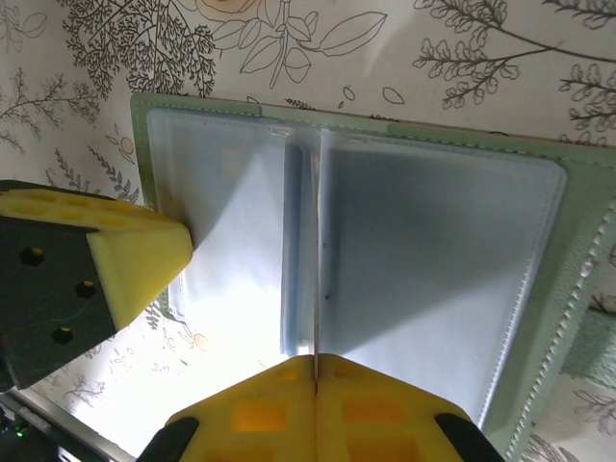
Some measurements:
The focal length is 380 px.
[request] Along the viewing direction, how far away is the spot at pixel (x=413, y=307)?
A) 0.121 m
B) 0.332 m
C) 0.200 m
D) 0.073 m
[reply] A
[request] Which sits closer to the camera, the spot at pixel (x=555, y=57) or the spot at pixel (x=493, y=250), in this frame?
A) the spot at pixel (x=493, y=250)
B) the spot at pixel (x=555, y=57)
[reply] B
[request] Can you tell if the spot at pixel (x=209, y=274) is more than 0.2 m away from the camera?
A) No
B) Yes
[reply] A
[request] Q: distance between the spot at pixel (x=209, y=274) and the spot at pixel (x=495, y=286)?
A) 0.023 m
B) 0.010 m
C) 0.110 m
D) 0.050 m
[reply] C
